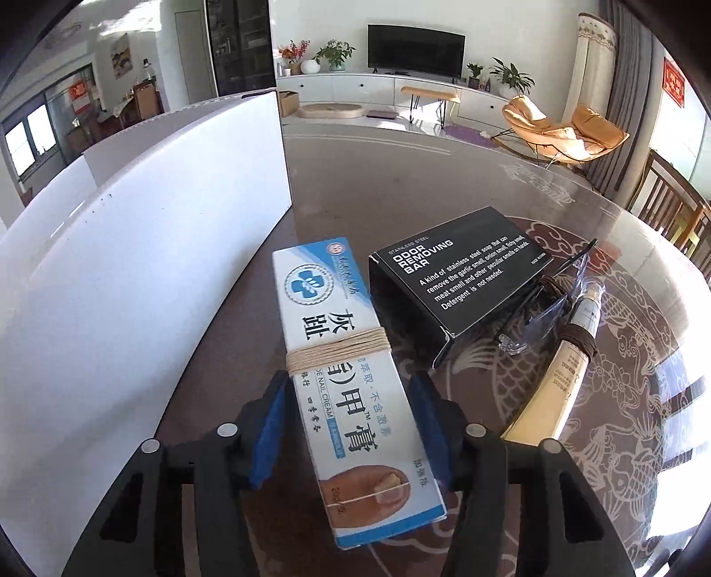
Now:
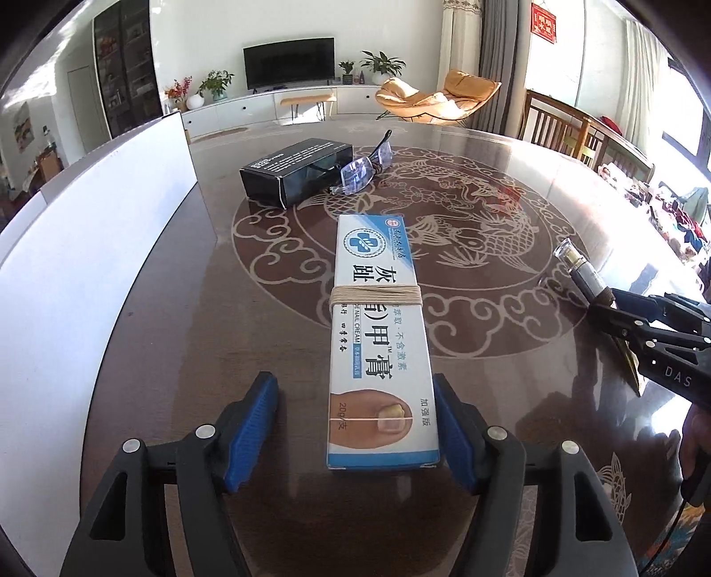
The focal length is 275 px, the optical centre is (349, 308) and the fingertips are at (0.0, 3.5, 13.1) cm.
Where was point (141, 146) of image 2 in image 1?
[231, 125]
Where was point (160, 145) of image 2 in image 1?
[251, 129]
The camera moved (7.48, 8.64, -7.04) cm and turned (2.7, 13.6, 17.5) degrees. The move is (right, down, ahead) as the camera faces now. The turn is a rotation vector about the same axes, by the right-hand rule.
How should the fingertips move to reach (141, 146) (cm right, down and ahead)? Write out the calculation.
In image 1: (231, 125)
Lens distortion: too large to triangulate
Depth by eye ≈ 15.5 cm
Right of the camera ≈ -18.0 cm
Down from the camera ≈ -14.0 cm
Offset = (right, down, depth) - fingertips = (-18.0, -14.0, 15.5) - (0.0, 3.5, 13.1) = (-18.0, -17.5, 2.4) cm
Between the fingers? no
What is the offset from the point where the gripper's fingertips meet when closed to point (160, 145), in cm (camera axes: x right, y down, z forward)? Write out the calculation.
In image 1: (251, 129)
Lens distortion: too large to triangulate
Depth by eye ≈ 18.3 cm
Right of the camera ≈ -18.3 cm
Down from the camera ≈ -15.8 cm
Offset = (right, down, depth) - fingertips = (-18.3, -15.8, 18.3) - (0.0, 3.5, 13.1) = (-18.3, -19.3, 5.2) cm
Between the fingers? no
